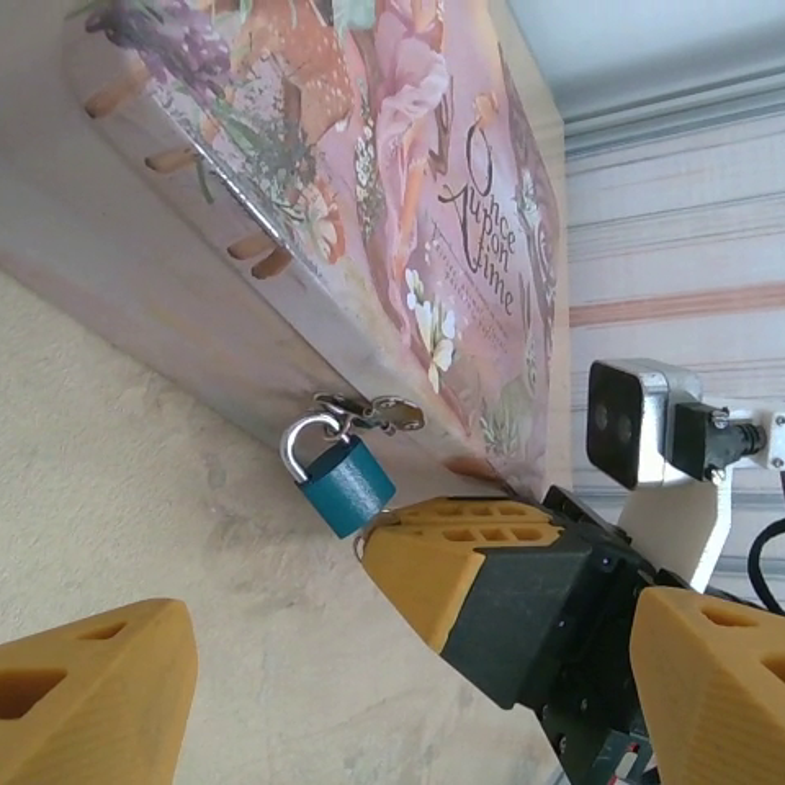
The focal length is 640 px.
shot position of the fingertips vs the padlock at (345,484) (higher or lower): lower
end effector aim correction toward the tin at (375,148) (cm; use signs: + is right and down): [-0.9, -5.5]
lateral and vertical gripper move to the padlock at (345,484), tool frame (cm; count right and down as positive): [-1.9, 4.0]
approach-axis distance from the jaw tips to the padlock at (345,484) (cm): 9.3
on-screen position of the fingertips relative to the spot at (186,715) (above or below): above
